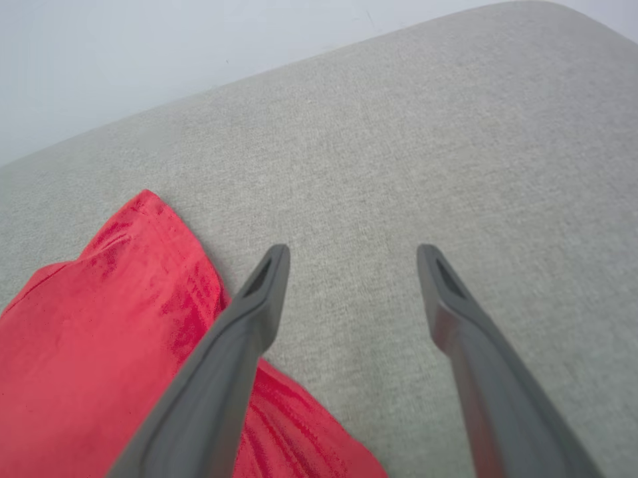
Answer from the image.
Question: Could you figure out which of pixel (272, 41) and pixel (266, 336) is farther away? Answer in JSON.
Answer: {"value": "pixel (272, 41)"}

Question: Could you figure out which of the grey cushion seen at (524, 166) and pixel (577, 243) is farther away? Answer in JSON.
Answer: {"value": "grey cushion seen at (524, 166)"}

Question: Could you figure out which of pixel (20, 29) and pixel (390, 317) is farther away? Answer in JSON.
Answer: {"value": "pixel (20, 29)"}

